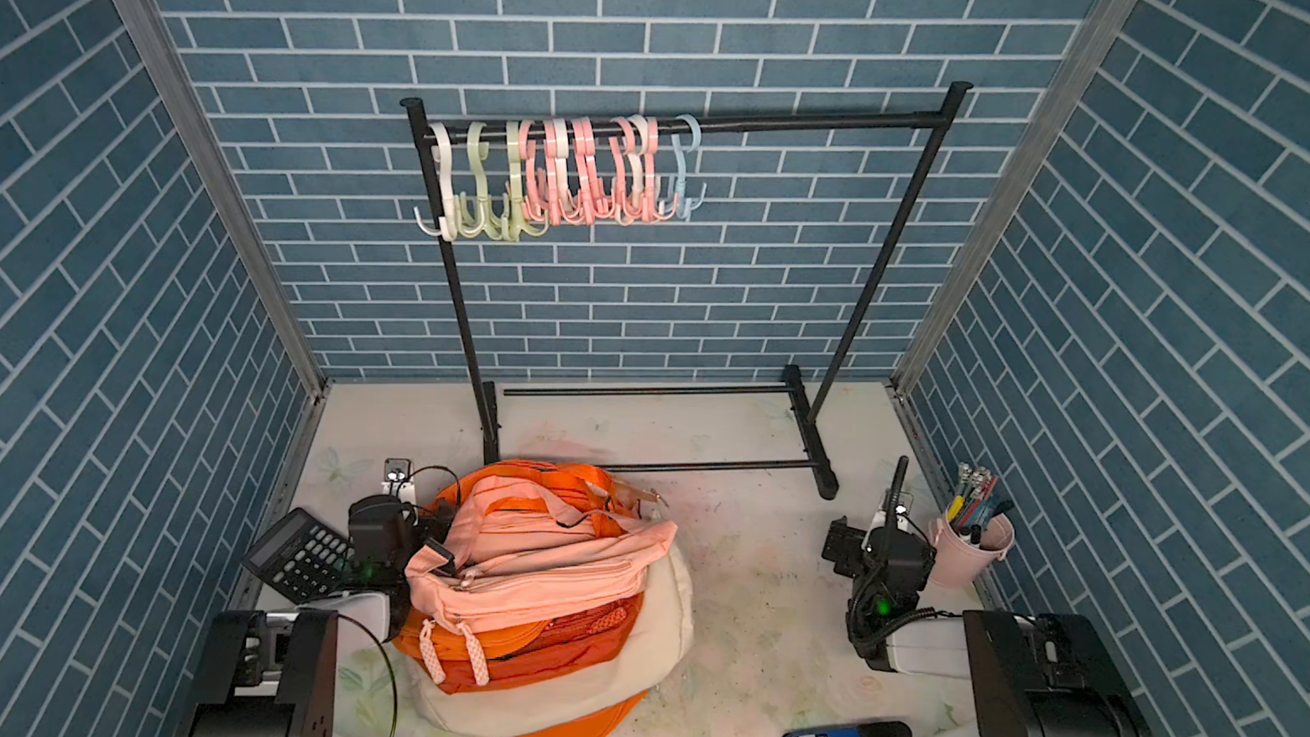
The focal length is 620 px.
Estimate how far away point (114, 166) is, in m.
0.735
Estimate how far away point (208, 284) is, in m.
0.928
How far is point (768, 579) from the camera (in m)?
0.969
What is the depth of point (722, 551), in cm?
99.7
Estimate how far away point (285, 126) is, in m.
0.883
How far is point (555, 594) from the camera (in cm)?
71.9
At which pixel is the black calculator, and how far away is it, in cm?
(305, 559), 95.6 cm
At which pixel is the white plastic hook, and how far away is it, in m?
(446, 229), 0.724 m
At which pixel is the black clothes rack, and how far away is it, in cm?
(486, 393), 122.1 cm
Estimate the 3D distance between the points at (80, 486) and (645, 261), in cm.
83.9
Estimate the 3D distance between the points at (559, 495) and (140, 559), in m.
0.547
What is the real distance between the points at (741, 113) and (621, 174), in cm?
25.8
